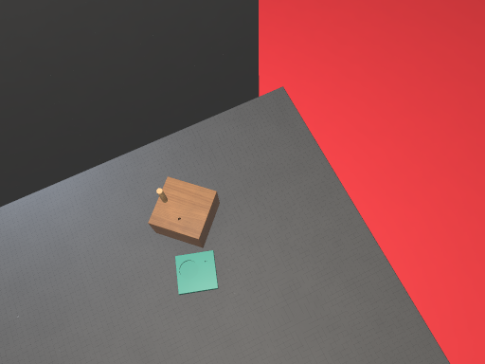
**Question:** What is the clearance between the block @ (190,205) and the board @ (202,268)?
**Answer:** Roughly 0.011 metres.

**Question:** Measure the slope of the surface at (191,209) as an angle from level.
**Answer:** Roughly 0°.

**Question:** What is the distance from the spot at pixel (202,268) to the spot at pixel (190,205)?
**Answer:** Roughly 0.141 metres.

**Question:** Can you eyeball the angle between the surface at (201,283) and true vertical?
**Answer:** Roughly 90°.

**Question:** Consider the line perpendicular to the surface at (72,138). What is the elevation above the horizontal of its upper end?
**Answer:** Roughly 0°.

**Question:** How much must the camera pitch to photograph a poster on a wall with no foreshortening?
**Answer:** Roughly 68°.

